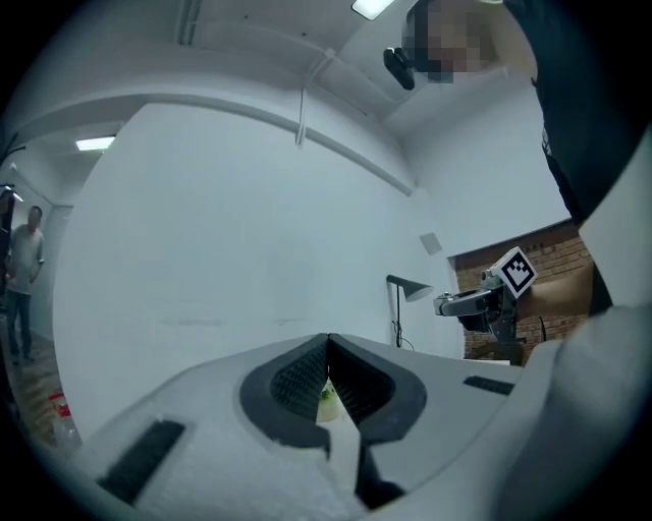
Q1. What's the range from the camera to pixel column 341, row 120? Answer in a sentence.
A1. I'd estimate 1155 mm.

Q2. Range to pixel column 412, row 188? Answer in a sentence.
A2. Pixel column 412, row 188 sits about 1507 mm away.

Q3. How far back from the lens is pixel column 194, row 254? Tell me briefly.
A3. Somewhere near 431 mm.

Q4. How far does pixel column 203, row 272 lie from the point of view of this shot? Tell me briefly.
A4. Maybe 437 mm.

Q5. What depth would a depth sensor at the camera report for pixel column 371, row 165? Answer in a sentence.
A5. Pixel column 371, row 165 sits about 1175 mm away.

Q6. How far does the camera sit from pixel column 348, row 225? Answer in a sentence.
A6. Pixel column 348, row 225 sits about 863 mm away.

